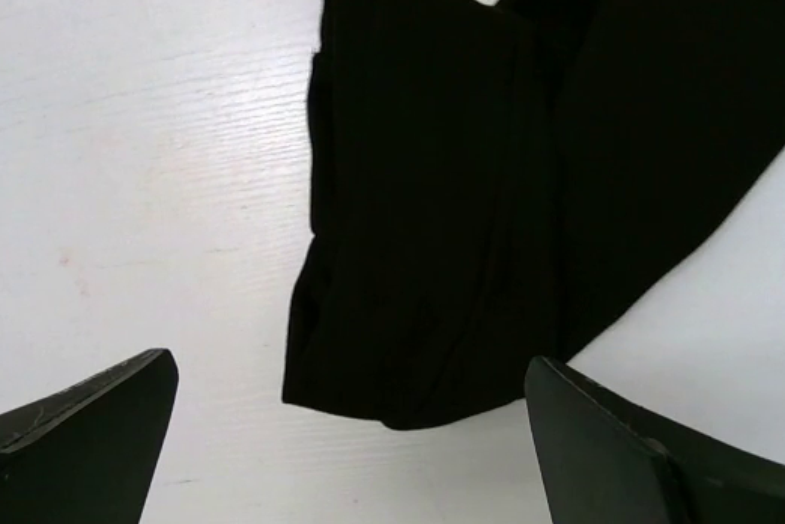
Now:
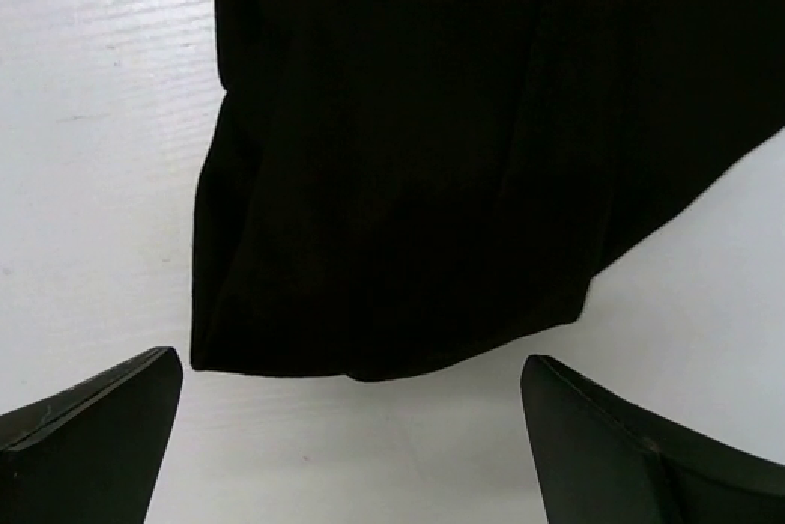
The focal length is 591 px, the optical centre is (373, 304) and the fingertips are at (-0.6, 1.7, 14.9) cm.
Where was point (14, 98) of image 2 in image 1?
[181, 238]
